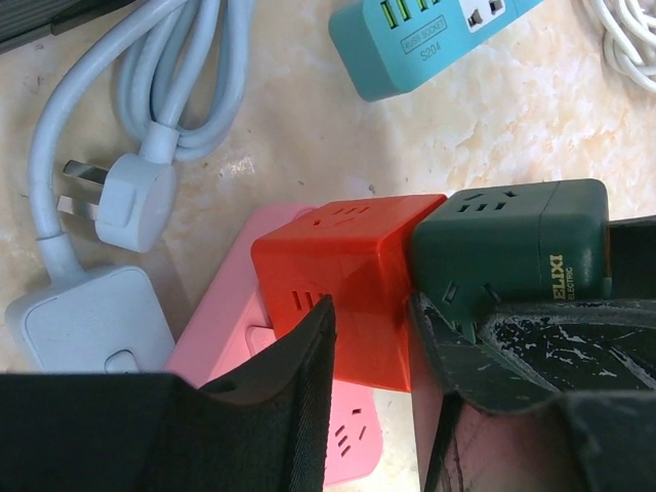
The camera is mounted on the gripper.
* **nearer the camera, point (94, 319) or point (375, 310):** point (375, 310)
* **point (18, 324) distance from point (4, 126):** 73 millimeters
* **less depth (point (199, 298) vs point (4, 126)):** point (4, 126)
